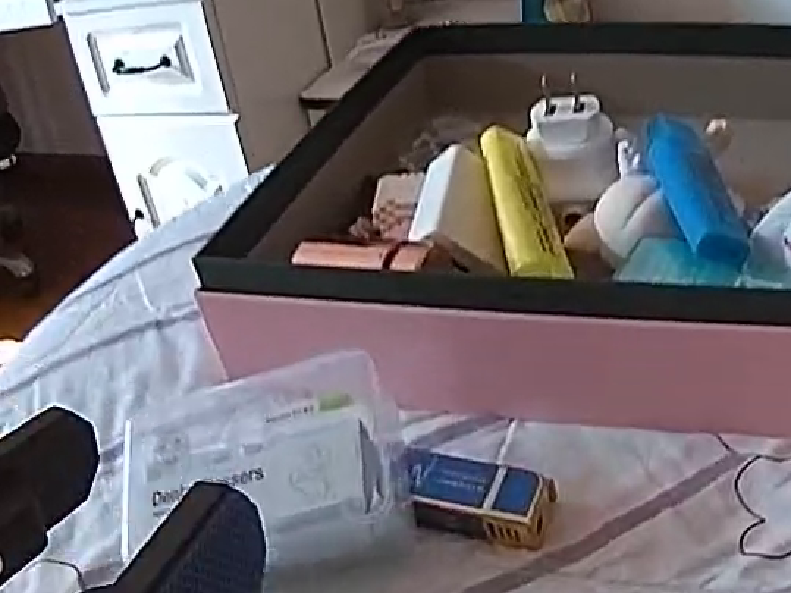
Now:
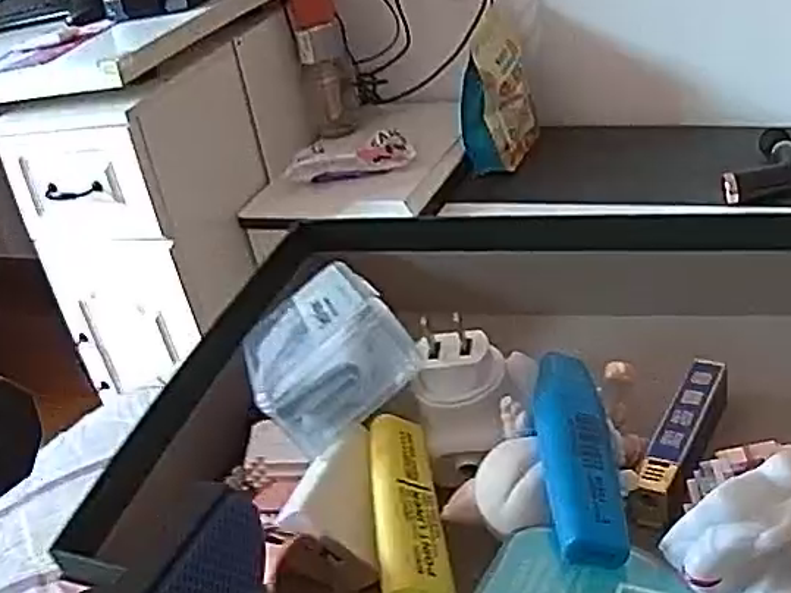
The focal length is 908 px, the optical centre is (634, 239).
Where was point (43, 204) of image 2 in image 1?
[109, 80]
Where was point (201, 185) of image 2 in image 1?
[266, 64]
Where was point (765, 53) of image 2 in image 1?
out of view
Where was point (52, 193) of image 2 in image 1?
[119, 67]
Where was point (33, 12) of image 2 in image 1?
out of view
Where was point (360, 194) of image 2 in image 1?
hidden
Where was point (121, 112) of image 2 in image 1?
out of view
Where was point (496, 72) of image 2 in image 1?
out of view
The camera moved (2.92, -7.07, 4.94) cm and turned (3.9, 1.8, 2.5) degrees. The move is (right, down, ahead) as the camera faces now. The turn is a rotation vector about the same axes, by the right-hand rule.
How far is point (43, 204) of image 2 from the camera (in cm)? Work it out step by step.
Match in image 1: (109, 80)
Lens distortion: too large to triangulate
Depth by eye ≈ 110.4 cm
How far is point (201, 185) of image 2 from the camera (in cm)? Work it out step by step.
Match in image 1: (266, 64)
Lens distortion: too large to triangulate
Depth by eye ≈ 116.3 cm
